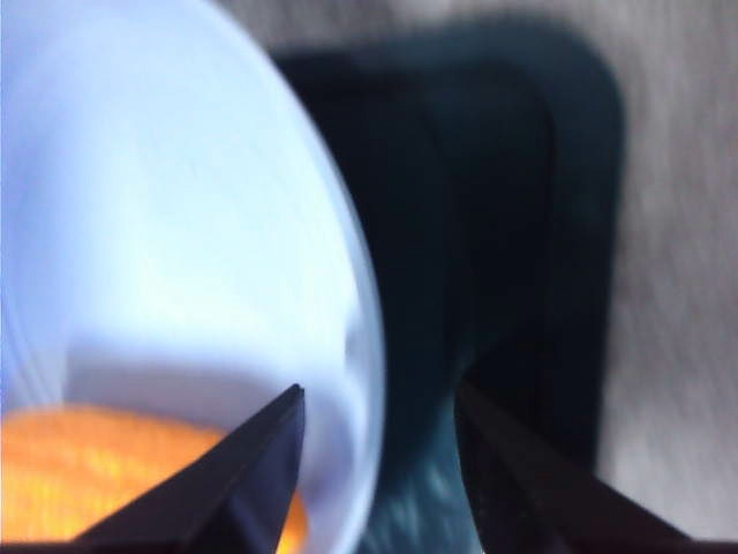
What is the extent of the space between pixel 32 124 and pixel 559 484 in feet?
0.620

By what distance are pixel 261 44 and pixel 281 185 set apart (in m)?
0.040

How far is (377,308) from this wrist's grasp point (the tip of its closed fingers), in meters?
0.023

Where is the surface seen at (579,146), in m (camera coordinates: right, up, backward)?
(0.041, 0.027, -0.108)

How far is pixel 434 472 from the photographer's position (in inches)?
5.41

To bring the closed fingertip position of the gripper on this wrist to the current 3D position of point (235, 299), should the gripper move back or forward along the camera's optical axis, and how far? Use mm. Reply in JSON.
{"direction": "forward", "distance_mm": 28}

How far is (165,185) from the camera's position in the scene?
0.513ft

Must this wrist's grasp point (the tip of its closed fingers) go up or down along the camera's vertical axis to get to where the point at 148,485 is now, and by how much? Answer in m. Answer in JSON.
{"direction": "down", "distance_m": 0.024}

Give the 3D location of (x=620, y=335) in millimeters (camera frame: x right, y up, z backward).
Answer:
(52, -13, -113)

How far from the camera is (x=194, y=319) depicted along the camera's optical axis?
160 mm

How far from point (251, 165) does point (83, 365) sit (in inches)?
4.19

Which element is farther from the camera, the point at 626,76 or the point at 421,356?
the point at 421,356

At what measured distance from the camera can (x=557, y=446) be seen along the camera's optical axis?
0.120 m

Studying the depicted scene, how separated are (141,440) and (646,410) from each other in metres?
0.128

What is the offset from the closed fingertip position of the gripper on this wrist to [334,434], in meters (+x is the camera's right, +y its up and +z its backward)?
(-0.012, -0.012, -0.013)

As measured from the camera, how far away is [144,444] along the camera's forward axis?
0.143m

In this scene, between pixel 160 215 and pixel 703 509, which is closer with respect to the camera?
pixel 703 509

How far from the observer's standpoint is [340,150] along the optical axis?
13.5 cm

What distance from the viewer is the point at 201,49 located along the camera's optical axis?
0.135 m

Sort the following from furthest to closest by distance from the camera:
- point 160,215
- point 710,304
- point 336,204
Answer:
point 160,215 → point 336,204 → point 710,304

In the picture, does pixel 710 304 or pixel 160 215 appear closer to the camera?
pixel 710 304

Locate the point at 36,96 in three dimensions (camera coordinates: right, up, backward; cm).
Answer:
(-10.9, 5.7, -16.7)

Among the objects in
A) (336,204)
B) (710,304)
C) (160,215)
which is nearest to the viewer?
(710,304)

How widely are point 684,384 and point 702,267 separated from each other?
2.5cm

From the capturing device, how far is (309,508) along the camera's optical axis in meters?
0.139

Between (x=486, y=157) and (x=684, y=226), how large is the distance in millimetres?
42

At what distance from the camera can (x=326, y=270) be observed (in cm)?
13.4
